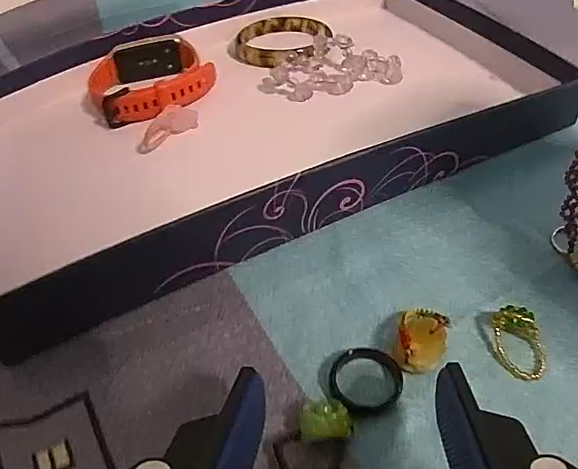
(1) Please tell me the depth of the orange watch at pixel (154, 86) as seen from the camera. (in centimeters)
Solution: It's 23.5 centimeters away.
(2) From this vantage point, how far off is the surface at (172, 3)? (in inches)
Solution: 13.6 inches from the camera.
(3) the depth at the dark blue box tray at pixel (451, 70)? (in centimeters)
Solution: It's about 27.1 centimeters away.
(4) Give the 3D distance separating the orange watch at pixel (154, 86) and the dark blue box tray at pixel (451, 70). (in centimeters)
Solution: The distance is about 17.0 centimeters.
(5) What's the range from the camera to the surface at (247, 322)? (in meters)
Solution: 0.161 meters, roughly.
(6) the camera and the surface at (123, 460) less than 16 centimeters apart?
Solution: Yep
